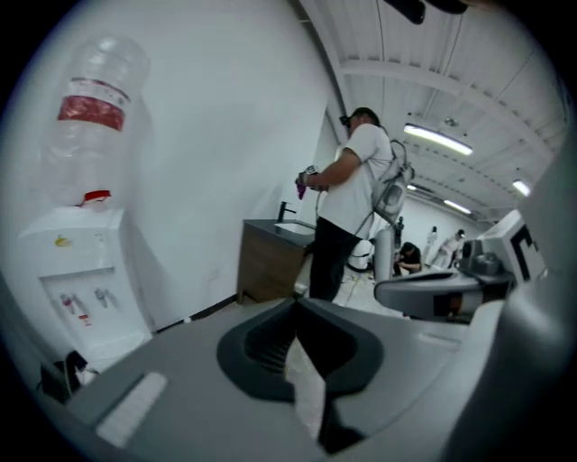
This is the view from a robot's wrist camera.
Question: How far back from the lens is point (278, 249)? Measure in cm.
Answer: It's roughly 77.3 cm from the lens.

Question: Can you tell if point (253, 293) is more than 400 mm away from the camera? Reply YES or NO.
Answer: YES

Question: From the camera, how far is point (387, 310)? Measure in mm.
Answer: 1236 mm from the camera.

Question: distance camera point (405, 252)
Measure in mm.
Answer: 1832 mm, roughly.

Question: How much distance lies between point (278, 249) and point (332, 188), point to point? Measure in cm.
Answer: Just about 46.0 cm.

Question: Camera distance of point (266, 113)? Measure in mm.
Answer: 705 mm, roughly.

